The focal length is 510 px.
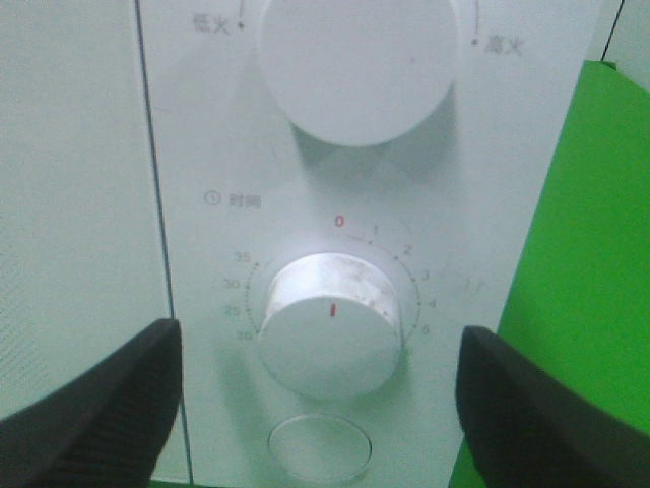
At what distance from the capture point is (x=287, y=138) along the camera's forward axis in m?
0.120

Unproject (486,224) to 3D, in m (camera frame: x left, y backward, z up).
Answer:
(-0.041, -0.128, 0.000)

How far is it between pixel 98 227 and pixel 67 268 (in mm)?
19

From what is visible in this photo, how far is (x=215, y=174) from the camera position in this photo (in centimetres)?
12.6

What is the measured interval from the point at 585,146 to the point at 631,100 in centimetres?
22.8

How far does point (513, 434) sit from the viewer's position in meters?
0.094

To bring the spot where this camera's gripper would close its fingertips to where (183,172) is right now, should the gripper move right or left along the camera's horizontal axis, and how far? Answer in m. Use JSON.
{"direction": "left", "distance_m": 0.036}

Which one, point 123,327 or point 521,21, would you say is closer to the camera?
point 521,21

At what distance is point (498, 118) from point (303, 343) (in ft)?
0.234

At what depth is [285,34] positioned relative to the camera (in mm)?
93

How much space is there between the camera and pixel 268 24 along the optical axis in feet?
0.304

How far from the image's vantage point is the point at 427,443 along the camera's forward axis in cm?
17.3

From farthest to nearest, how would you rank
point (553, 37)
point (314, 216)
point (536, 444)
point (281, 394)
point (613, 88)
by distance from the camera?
point (613, 88)
point (281, 394)
point (314, 216)
point (553, 37)
point (536, 444)

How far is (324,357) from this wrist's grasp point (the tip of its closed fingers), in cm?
1.1

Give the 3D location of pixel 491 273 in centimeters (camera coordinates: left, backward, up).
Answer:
(-4.4, -13.5, -1.3)

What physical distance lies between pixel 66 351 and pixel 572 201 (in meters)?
0.404

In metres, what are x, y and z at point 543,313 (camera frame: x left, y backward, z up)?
(-0.132, -0.309, -0.054)

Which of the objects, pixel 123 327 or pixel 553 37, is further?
pixel 123 327

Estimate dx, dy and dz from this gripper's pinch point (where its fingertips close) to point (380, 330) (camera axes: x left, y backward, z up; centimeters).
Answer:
(-1.3, -0.6, 0.5)

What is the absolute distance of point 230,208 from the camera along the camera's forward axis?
0.427ft

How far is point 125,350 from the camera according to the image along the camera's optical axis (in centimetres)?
9.7

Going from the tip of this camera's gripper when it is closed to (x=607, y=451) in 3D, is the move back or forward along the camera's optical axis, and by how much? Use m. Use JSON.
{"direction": "back", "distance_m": 0.049}

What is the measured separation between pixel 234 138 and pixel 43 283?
75 mm

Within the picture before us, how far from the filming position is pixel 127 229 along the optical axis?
13.6 centimetres

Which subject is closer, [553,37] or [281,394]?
[553,37]

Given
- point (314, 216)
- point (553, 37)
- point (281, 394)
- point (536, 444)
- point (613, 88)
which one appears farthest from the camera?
point (613, 88)

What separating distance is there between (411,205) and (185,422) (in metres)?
0.111
